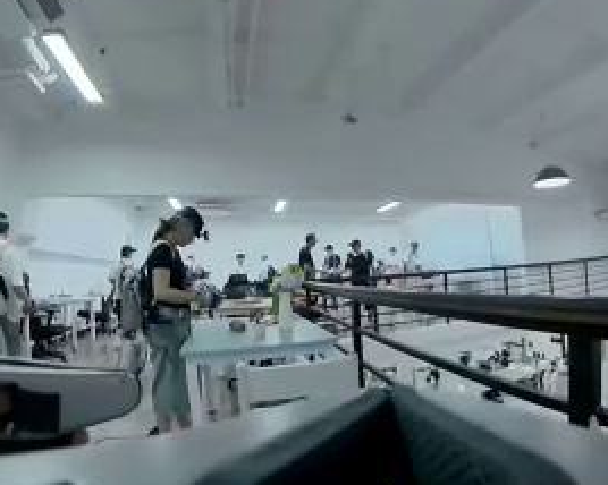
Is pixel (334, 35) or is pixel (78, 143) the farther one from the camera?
pixel (78, 143)
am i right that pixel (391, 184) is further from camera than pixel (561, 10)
yes
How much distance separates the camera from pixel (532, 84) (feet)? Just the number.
11.4
